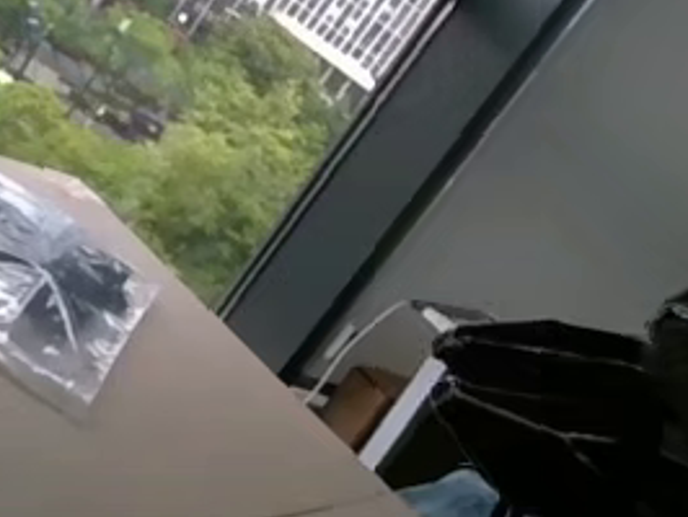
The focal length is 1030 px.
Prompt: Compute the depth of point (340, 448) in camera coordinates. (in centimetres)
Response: Close to 69.9 centimetres.

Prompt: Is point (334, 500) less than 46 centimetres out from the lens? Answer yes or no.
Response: no

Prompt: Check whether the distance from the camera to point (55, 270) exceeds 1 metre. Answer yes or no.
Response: no

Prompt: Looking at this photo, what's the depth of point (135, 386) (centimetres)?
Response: 56.2 centimetres.

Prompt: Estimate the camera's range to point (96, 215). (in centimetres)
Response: Maybe 76.2 centimetres.

